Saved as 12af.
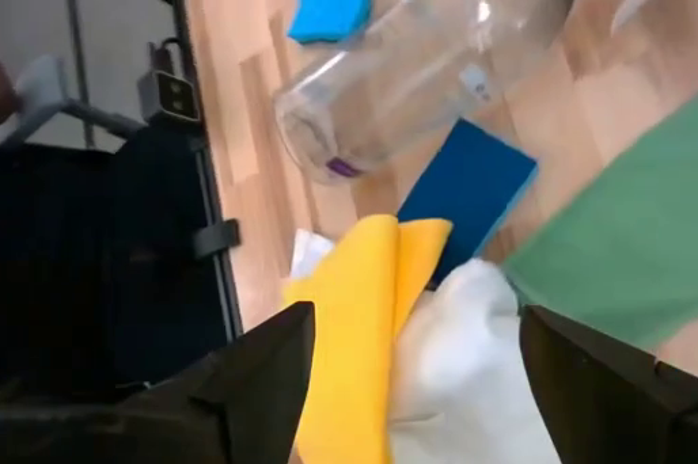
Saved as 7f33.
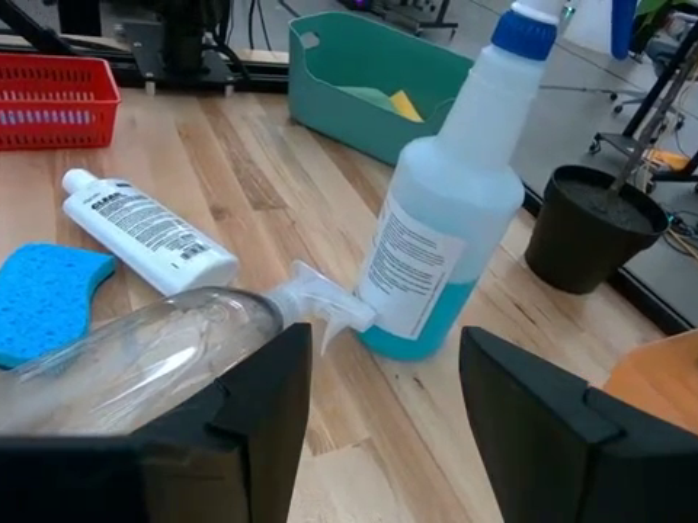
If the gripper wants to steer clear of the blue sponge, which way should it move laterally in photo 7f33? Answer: Right
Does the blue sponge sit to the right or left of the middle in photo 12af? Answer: Right
